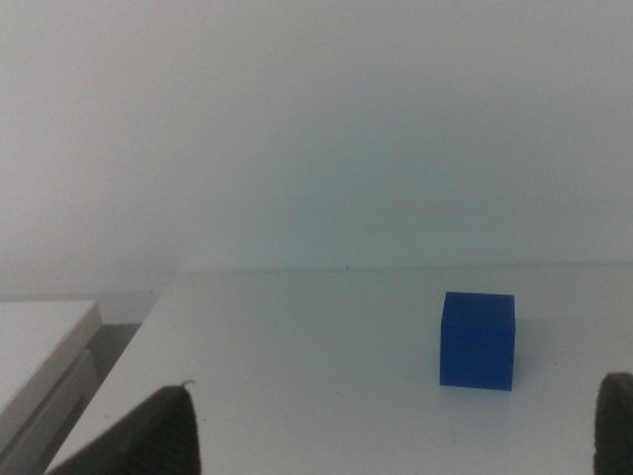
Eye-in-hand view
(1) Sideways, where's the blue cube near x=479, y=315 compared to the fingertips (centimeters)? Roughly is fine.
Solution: 7 centimeters to the right, more or less.
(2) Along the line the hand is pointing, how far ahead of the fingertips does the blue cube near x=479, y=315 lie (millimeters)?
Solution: 309 millimeters or so.
